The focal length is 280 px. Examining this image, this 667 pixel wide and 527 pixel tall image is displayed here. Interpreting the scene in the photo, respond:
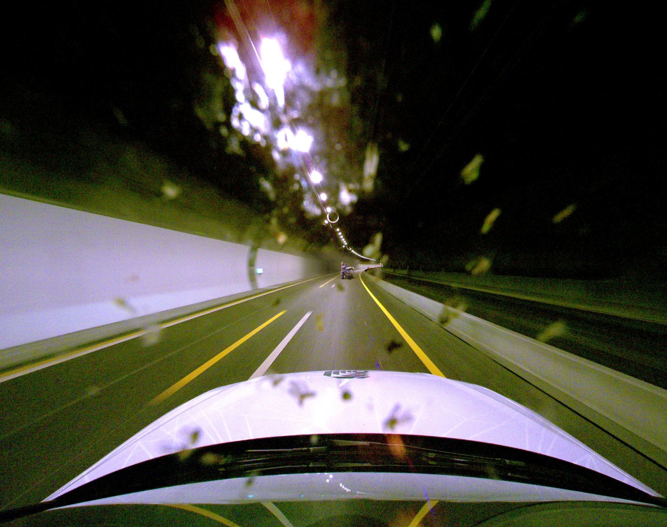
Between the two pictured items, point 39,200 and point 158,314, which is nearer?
point 39,200

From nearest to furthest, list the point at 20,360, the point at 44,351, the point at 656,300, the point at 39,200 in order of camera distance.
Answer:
the point at 20,360, the point at 44,351, the point at 39,200, the point at 656,300

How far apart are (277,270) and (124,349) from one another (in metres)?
21.5

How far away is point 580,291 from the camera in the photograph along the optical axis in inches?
439

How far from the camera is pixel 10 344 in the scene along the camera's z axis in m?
5.64

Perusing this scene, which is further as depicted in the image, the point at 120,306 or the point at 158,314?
the point at 158,314

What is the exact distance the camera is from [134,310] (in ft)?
29.3

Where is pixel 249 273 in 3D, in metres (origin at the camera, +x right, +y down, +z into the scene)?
(-5.84, 0.68, 19.49)

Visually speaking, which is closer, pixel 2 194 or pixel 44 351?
pixel 44 351

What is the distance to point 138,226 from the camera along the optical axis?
914 cm

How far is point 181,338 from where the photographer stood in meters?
6.18

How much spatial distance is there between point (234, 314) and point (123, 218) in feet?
14.2

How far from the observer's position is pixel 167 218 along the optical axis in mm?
10300

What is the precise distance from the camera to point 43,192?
20.5 feet

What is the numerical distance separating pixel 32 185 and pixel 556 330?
11.8 metres

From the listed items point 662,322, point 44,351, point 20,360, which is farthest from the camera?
point 662,322

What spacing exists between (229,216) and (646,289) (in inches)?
668

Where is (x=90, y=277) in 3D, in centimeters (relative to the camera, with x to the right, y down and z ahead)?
(-656, 38, 767)

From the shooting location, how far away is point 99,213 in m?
7.74

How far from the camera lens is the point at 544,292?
13149 mm

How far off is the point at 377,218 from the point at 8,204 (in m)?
34.3

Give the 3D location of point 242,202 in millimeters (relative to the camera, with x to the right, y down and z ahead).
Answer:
(-4779, -3178, 14719)

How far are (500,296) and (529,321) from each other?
6.37 m
